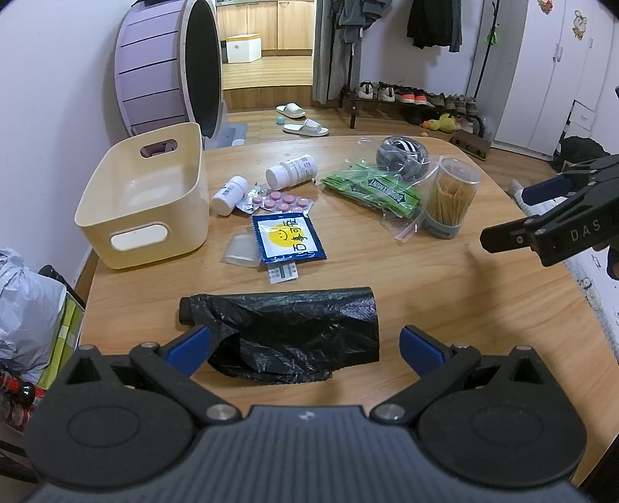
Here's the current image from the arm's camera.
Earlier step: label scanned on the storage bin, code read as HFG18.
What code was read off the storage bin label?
The code read off the storage bin label was HFG18.

Compare the depth of the point @ (451, 197) and the black bin-bag roll @ (286, 329); which is closer to the camera?
The black bin-bag roll.

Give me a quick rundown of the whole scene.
A wooden table holds a cream plastic basket, two white bottles, a blister of pink pills, a few packets, a jar of thin wooden sticks and a roll of black plastic bags. Gripper jaws with blue pads are at the bottom edge, and another dark gripper reaches in from the right. Behind the table are a large purple wheel, shoes on a rack, hanging clothes and white cabinets.

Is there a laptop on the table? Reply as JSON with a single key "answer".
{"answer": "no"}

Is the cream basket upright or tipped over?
Upright

